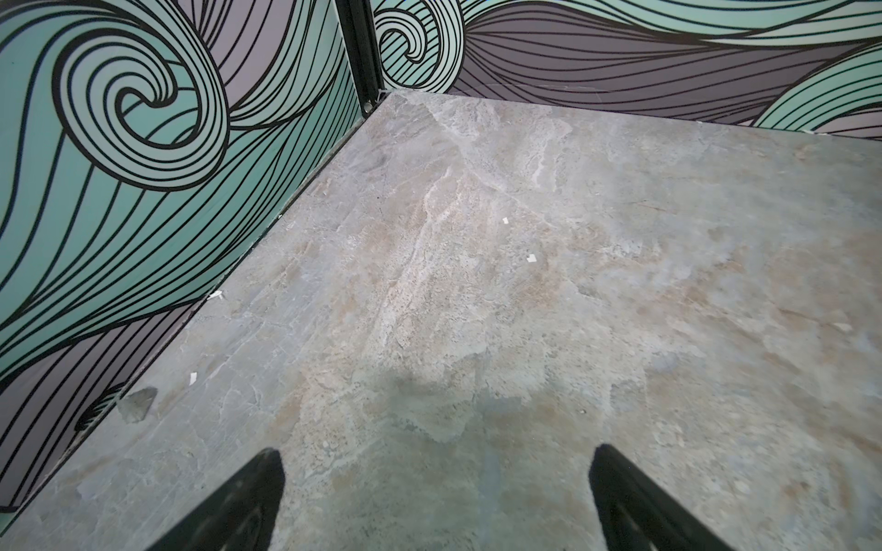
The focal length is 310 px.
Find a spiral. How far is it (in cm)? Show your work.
Location: (111, 73)
Edge pixels: (75, 143), (213, 66)
Apparent size = sqrt((213 - 75)**2 + (143 - 66)**2) = 158 px
True size ~ 10.7 cm
Distance = focal length * true size / apparent size = 310 * 10.7 / 158 = 21.0 cm
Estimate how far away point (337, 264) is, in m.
0.238
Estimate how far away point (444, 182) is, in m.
0.285
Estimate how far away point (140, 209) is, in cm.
22.2
